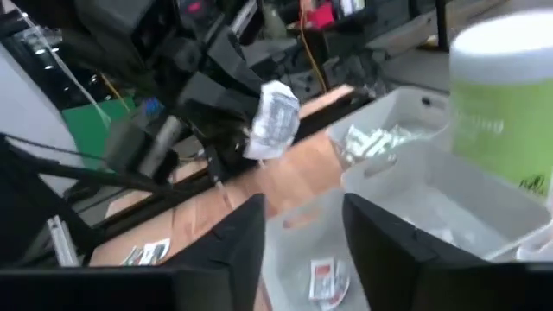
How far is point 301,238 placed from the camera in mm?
395

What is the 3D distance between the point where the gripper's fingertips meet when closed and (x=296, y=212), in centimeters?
27.2

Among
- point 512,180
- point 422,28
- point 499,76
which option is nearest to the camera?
point 499,76

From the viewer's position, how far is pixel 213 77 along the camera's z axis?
0.220m

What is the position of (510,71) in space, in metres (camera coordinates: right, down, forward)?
(0.206, -0.075, 0.250)

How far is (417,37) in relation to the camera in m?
3.278

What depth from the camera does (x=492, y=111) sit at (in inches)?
10.90

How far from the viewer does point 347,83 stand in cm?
220.9

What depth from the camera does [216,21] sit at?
0.220 m

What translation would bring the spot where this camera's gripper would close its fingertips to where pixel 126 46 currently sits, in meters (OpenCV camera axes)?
(-0.110, -0.088, 0.068)

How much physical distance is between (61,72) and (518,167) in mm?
3641

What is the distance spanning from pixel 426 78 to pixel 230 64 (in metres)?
2.756

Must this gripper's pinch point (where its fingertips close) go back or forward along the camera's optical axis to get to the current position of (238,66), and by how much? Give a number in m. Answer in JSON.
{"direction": "forward", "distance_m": 0.099}

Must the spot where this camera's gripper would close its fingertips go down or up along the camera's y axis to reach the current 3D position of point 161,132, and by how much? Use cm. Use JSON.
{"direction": "up", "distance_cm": 3.5}

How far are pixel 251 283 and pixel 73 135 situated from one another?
3.646 metres

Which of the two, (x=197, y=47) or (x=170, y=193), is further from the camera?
(x=170, y=193)

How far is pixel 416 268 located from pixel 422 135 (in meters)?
0.524

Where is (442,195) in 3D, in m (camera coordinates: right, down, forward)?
(0.231, 0.059, 0.400)

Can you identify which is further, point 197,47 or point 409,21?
point 409,21

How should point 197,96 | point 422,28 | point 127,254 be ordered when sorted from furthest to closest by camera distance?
point 422,28 > point 127,254 > point 197,96

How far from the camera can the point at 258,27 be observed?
0.264 meters

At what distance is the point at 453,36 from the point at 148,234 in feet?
11.160

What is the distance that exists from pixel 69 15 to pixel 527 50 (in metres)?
0.357

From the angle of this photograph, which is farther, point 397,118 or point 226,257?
point 397,118

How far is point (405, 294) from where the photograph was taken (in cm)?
6.3

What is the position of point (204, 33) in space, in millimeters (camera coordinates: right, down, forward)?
(-59, -93, 214)

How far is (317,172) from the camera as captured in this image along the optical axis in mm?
560
